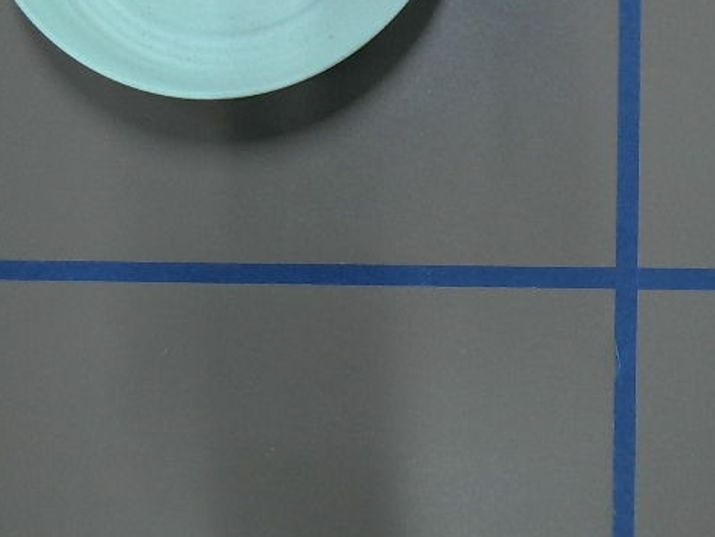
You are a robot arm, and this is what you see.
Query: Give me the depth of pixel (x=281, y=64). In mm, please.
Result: 327 mm
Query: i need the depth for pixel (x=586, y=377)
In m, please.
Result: 0.332 m
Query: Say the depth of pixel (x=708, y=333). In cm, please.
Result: 32.7 cm
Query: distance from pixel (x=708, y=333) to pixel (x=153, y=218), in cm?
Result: 27.1 cm
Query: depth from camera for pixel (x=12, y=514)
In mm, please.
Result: 355 mm
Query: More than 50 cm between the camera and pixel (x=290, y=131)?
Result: Nope
